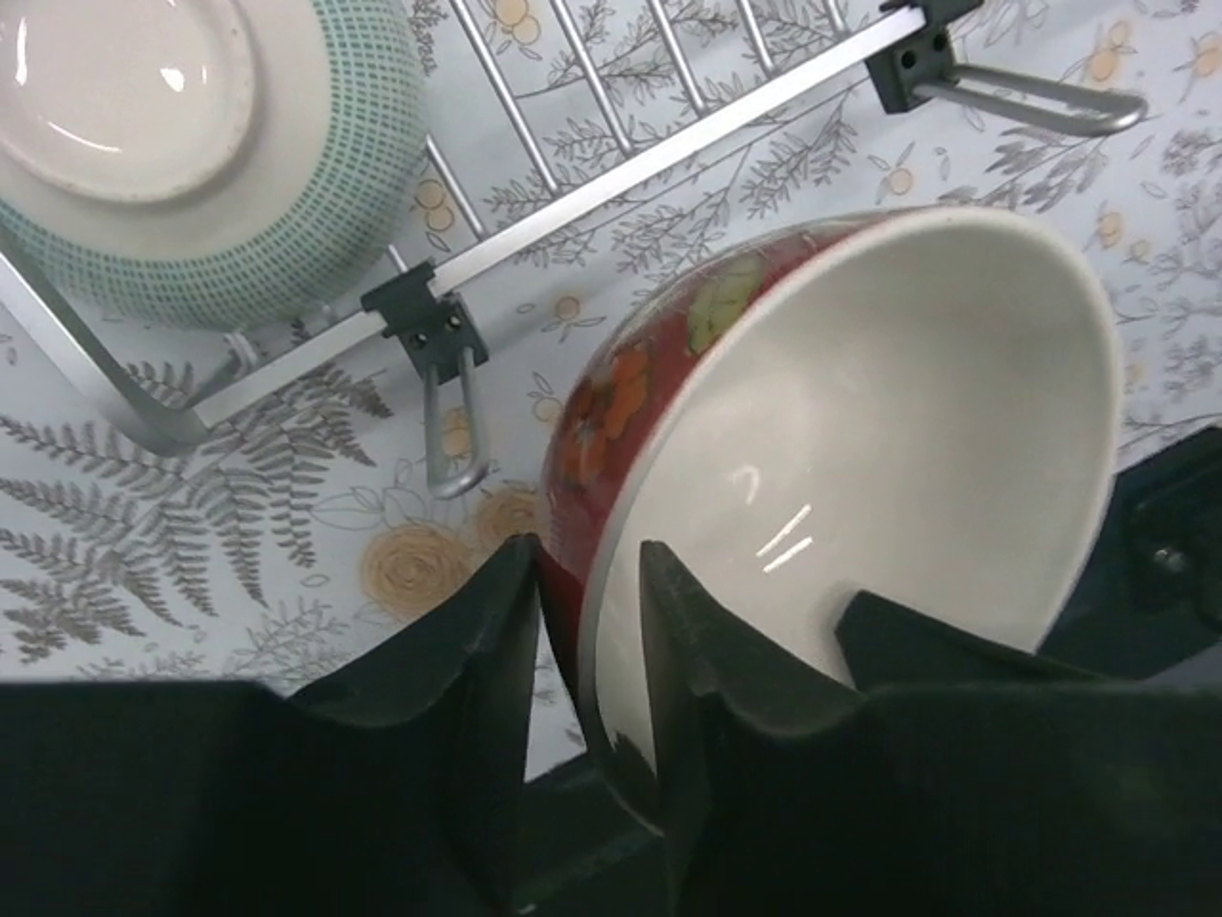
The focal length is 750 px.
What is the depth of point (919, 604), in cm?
17.3
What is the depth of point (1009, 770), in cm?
3.2
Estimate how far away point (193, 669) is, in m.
0.274
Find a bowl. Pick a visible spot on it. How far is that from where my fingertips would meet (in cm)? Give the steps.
Where the fingertips would meet: at (589, 556), depth ≈ 14.9 cm
Bowl: at (867, 402), depth ≈ 16.9 cm
Ahead = object depth − fingertip depth = 16.9 − 14.9 = 2.0 cm
Right of the fingertips ≈ 6.3 cm
Down from the fingertips ≈ -3.2 cm
Total distance = √(ahead² + right² + down²) = √(2.0² + 6.3² + (-3.2)²) = 7.3 cm
